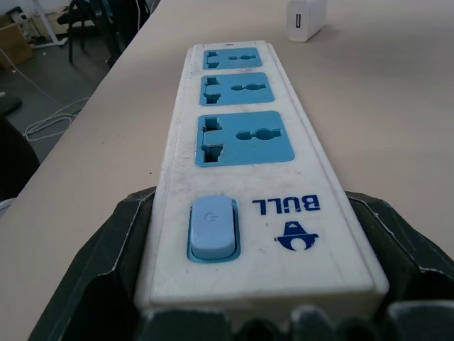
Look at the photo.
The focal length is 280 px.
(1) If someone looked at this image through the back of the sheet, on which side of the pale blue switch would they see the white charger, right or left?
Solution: left
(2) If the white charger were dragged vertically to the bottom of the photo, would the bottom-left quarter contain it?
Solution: no
